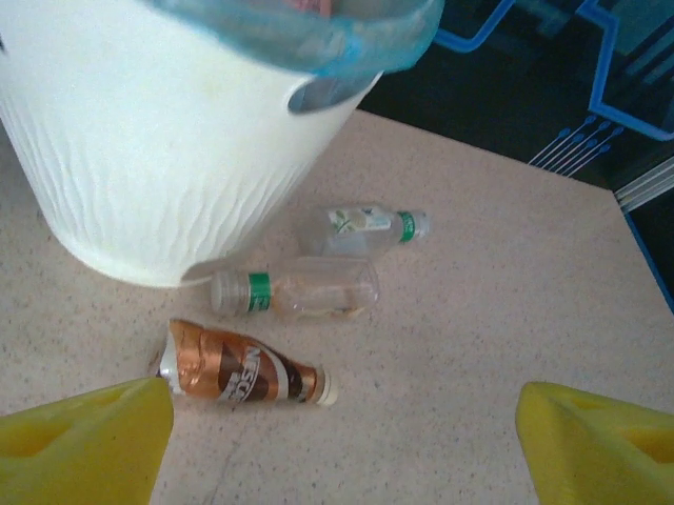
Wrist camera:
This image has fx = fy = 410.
Between the brown-labelled bottle and the rippled white bin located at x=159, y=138, my fingertips are closest to the rippled white bin.
To point right at the pale-blue liner, I need to shift 0.011 m to the left and 0.073 m up.
The range from the camera to the pale-blue liner is 0.157 m.
